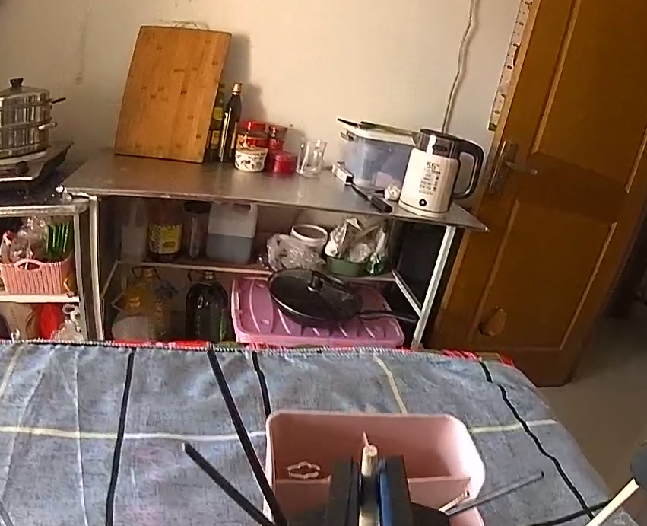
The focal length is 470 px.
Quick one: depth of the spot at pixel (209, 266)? That's 157 cm.
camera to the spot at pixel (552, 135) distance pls I'd say 138 cm.
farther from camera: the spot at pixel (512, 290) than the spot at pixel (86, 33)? Yes
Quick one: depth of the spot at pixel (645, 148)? The camera is 147 cm from the spot at pixel (645, 148).
